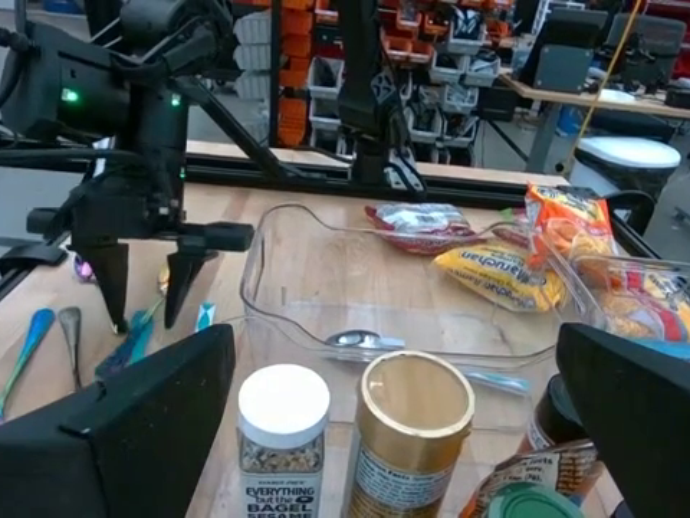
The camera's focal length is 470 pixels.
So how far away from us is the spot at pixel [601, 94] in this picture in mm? 2041 millimetres.
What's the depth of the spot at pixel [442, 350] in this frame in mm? 429 millimetres.
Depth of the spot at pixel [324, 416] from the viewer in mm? 206 millimetres.
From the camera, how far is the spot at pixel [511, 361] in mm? 419 millimetres.
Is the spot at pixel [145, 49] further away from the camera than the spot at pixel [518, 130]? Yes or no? No.
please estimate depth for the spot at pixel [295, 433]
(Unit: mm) 196 millimetres.
